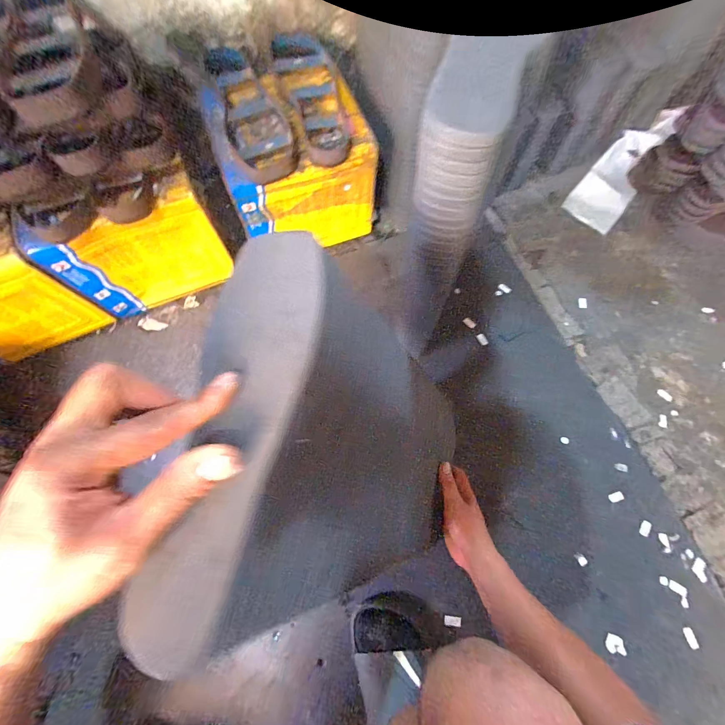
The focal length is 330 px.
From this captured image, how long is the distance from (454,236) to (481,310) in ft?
0.574

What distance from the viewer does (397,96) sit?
0.625m

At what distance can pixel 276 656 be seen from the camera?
49.9 centimetres

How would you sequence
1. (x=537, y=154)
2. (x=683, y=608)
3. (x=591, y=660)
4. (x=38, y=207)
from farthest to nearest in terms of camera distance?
(x=537, y=154), (x=683, y=608), (x=38, y=207), (x=591, y=660)

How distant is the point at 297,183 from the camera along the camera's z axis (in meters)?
0.555

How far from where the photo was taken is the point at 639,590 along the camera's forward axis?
0.515 m

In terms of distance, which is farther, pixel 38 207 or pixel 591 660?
pixel 38 207

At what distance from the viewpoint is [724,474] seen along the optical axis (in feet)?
1.916

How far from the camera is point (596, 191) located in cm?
81.3

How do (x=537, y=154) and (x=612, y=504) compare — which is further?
(x=537, y=154)

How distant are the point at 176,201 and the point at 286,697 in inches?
30.02

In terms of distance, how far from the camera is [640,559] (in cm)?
52.8

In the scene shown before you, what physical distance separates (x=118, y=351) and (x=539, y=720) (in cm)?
85.5

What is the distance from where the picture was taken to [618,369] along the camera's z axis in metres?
0.659

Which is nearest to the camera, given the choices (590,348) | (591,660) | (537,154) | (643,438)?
(591,660)

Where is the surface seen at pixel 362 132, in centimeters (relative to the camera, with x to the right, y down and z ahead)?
(0.0, -39.0, 55.8)

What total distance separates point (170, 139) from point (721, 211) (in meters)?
1.081

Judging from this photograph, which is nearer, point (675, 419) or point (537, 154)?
point (675, 419)

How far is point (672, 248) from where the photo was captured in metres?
0.755

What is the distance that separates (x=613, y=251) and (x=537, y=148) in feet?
0.962

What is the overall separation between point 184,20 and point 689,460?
112.3cm

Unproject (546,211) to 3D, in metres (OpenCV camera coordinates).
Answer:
(0.454, -0.372, 0.812)

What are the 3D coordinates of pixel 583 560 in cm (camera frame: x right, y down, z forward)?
(35.3, 31.7, 52.7)
